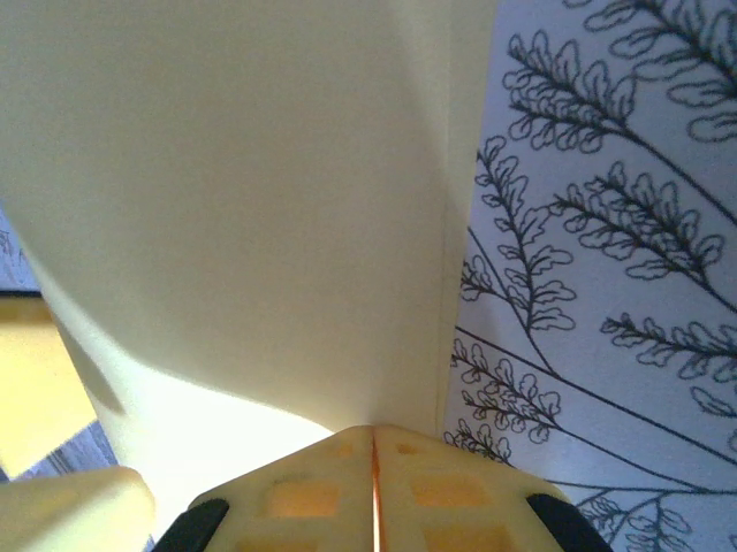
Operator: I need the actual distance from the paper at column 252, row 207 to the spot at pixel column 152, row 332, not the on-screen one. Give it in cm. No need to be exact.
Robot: About 5 centimetres.
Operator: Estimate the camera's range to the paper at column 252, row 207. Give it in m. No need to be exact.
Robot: 0.08 metres from the camera.
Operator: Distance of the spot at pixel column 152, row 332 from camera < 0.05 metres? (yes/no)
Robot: No.
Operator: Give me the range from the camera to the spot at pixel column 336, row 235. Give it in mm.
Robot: About 74 millimetres.
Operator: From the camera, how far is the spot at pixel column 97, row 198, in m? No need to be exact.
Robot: Approximately 0.10 metres.
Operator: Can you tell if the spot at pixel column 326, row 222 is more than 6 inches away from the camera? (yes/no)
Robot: No.
